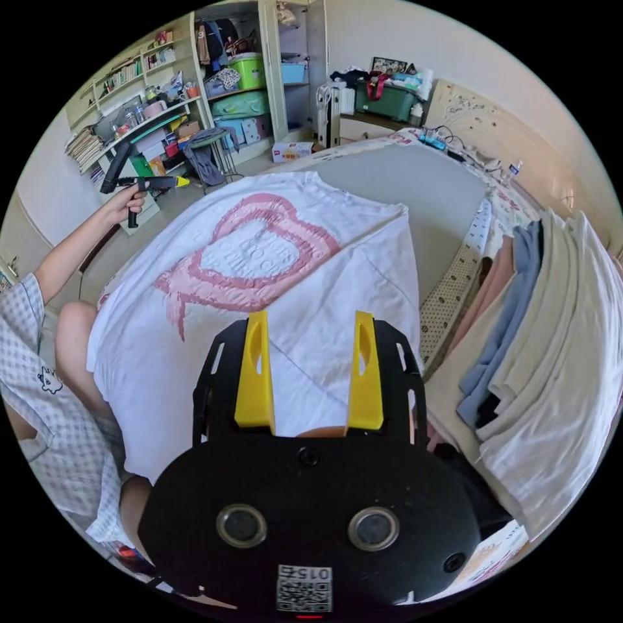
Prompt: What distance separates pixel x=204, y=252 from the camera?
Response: It's about 63.2 cm away.

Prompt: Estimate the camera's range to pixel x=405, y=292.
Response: It's roughly 53.7 cm from the lens.

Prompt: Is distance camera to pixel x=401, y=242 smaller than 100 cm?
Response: Yes

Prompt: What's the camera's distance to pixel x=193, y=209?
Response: Roughly 76.0 cm from the viewpoint.

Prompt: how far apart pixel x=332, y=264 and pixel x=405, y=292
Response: About 25.3 cm, straight-line.

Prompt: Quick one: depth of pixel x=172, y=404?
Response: I'd estimate 41.5 cm.

